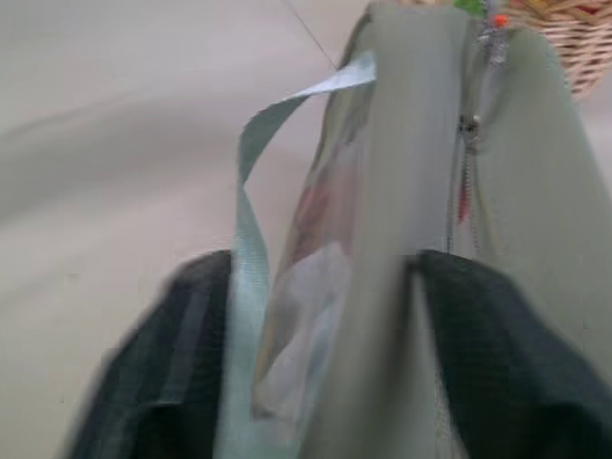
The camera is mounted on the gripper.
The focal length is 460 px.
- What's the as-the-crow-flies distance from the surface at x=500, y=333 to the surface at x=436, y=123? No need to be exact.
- I'd say 7 cm.
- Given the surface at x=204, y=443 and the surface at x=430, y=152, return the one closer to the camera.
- The nearer one is the surface at x=204, y=443.
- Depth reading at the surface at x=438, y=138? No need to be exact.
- Close to 12 cm.
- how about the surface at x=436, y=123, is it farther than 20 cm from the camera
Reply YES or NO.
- NO
